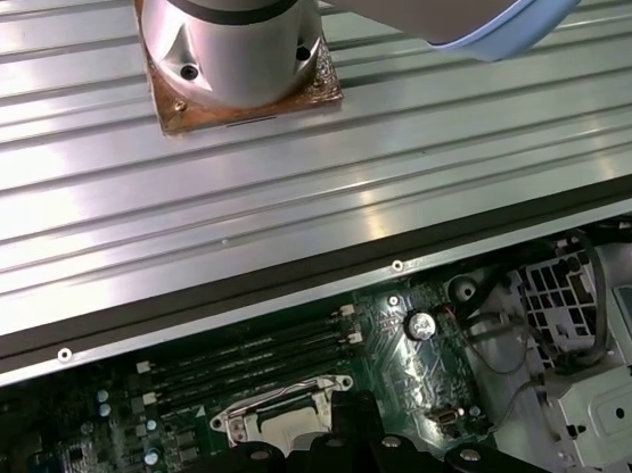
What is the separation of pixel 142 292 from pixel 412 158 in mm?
256

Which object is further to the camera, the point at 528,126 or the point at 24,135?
the point at 528,126

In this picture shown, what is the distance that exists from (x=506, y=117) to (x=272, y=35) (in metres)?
0.245

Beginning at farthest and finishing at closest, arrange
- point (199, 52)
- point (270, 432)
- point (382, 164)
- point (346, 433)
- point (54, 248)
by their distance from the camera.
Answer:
point (382, 164), point (54, 248), point (199, 52), point (270, 432), point (346, 433)

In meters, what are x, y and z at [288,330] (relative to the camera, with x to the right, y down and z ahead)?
(-0.020, 0.068, 0.330)

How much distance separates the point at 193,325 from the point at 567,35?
49.3 centimetres

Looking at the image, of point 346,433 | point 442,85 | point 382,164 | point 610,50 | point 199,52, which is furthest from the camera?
point 610,50

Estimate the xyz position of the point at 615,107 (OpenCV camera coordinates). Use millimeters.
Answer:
(309, -133, 453)

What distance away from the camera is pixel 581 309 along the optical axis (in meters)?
0.300

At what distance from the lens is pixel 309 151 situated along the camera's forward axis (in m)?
0.395

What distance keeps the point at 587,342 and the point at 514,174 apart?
0.177 meters

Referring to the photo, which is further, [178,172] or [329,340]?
[178,172]

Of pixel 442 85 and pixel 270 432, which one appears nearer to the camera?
pixel 270 432

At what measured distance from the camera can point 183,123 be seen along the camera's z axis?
0.373 metres

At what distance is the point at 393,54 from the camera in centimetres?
43.0

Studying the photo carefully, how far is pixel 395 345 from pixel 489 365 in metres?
0.068

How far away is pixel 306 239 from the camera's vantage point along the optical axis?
1.240 feet

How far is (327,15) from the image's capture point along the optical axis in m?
0.430

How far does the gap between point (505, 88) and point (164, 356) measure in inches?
15.48

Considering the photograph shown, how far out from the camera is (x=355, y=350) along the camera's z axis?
33.4 centimetres

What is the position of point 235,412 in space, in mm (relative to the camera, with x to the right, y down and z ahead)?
(-55, 121, 310)

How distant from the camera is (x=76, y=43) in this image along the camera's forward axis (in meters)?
0.390

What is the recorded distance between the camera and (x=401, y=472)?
0.309 ft
